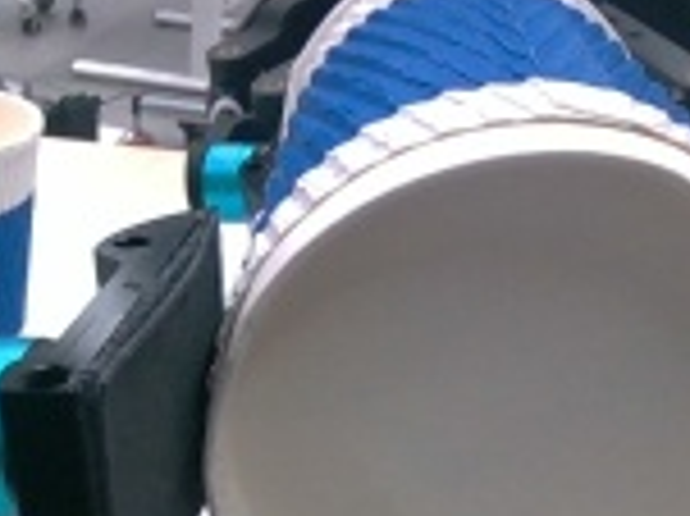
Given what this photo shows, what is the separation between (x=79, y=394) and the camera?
0.238 feet

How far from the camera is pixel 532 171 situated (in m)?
0.081

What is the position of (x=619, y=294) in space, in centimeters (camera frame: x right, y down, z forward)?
(2.4, 0.3, 8.4)

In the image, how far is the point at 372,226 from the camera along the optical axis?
0.083 metres

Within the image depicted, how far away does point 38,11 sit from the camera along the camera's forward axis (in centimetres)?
333.2

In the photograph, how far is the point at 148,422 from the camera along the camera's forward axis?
83 millimetres

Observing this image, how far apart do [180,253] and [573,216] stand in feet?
0.121

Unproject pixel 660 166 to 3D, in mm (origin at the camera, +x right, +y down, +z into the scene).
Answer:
(26, -7, 79)

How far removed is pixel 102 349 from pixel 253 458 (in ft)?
0.062

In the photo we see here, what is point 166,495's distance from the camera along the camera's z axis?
3.44 inches

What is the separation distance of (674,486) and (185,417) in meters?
0.045

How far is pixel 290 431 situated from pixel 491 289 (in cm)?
2.2

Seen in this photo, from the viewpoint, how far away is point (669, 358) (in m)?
0.085

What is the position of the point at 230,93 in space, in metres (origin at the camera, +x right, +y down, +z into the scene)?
(-0.023, -0.034, 0.207)

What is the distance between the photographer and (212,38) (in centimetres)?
271.7

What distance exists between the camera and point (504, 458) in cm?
8.8
